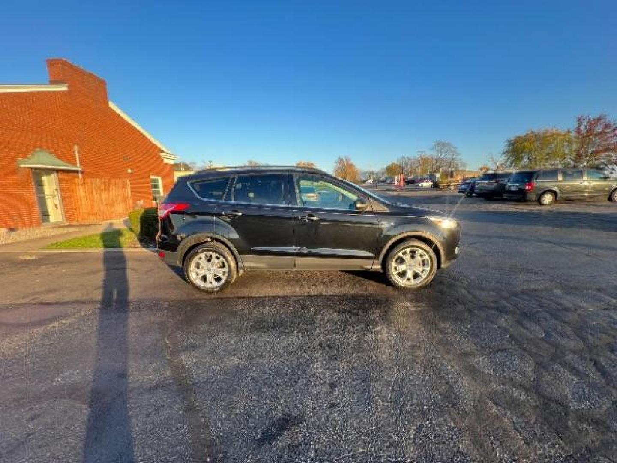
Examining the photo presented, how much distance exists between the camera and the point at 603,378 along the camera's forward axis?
2.25 meters

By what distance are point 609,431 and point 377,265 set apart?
266cm

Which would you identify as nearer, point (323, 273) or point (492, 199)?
point (323, 273)

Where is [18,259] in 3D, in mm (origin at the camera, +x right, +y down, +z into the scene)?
(-6863, 664, 6277)

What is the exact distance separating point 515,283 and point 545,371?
2307 mm

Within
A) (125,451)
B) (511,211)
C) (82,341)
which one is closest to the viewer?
(125,451)

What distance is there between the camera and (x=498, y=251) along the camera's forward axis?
607cm

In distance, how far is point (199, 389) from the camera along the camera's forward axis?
2205mm

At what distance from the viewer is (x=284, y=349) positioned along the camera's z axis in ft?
8.94

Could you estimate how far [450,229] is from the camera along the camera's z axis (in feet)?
13.6

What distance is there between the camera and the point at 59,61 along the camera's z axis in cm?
1213

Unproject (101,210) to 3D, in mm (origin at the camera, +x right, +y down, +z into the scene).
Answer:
(-9865, -1010, 12625)

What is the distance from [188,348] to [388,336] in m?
2.15

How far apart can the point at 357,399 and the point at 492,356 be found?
149 cm

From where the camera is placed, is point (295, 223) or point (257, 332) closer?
point (257, 332)

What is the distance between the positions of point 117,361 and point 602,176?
69.9 feet

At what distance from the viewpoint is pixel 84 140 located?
1296 centimetres

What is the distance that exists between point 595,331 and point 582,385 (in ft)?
3.91

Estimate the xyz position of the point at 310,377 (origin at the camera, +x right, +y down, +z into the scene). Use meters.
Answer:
(0.02, 1.28, 2.33)

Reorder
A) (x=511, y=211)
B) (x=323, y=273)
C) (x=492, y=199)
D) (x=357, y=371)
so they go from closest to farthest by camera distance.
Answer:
(x=357, y=371) → (x=323, y=273) → (x=511, y=211) → (x=492, y=199)

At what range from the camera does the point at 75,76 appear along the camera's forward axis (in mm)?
12820

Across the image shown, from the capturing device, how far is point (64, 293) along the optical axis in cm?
426
